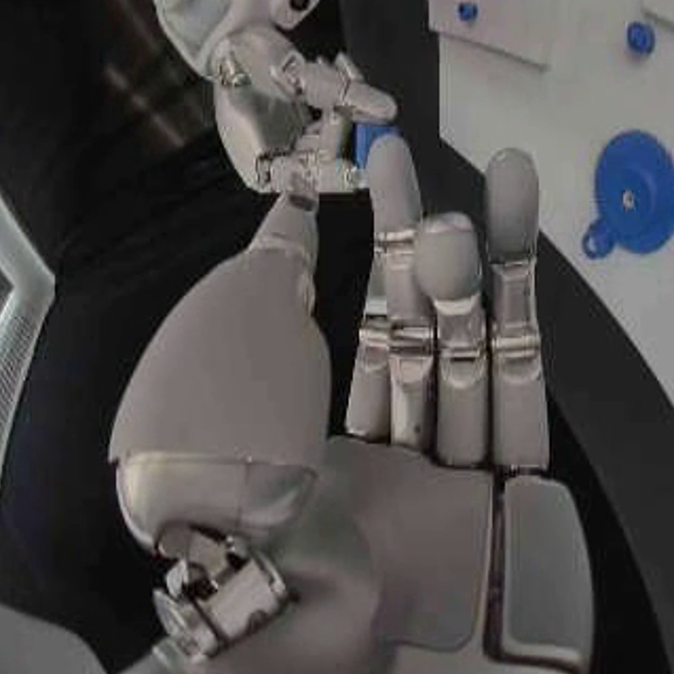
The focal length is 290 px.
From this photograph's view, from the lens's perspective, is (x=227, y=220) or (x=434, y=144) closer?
(x=434, y=144)

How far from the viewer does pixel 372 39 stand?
34.5cm

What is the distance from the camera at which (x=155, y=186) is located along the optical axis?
1244 mm

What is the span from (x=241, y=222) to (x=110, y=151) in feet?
2.631

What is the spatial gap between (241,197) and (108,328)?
71.3 centimetres

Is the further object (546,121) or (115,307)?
(115,307)

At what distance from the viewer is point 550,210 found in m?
0.182

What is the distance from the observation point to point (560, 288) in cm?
20.3

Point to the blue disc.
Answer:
(634, 186)

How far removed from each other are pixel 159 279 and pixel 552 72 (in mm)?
1203

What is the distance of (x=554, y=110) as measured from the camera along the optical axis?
13.9 cm

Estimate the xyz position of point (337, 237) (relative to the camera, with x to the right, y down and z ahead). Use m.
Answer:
(0.000, -0.247, 0.868)

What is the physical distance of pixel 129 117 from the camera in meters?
0.944

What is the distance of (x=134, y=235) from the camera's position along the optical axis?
1.240 meters

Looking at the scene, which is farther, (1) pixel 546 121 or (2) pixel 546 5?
(1) pixel 546 121

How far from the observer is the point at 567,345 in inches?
8.49

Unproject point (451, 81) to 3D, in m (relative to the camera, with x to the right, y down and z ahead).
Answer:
(0.120, -0.207, 0.231)

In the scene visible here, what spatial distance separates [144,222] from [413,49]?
152.2 cm
